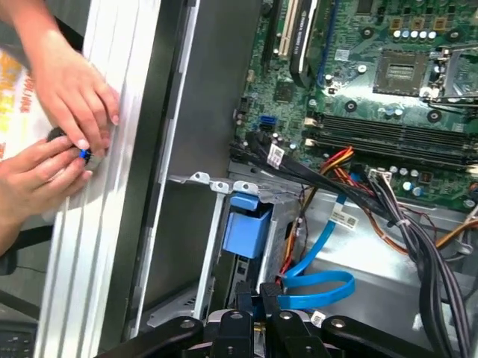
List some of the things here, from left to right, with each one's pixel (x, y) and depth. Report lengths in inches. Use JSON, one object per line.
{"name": "white plastic bag", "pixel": [24, 121], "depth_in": 22.8}
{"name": "blue plastic drive bracket", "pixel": [246, 231], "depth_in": 7.6}
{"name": "blue flat cable", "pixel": [290, 279], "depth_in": 9.3}
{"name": "green motherboard", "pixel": [395, 82], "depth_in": 11.2}
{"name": "black cable bundle", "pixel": [431, 265], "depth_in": 8.1}

